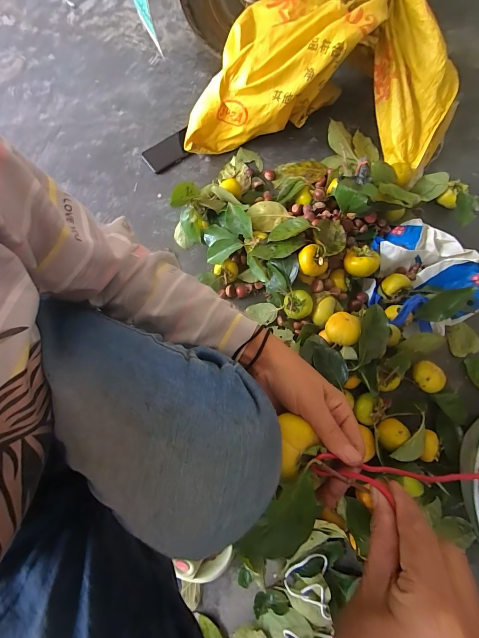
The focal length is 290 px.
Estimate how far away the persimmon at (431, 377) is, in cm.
61.6
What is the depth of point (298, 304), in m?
0.600
